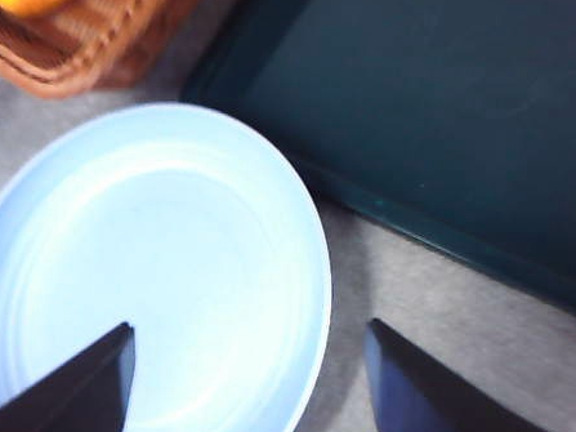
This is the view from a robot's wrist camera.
Which sits further from the lens, the spot at (188, 277) or the spot at (9, 165)?
=> spot at (9, 165)
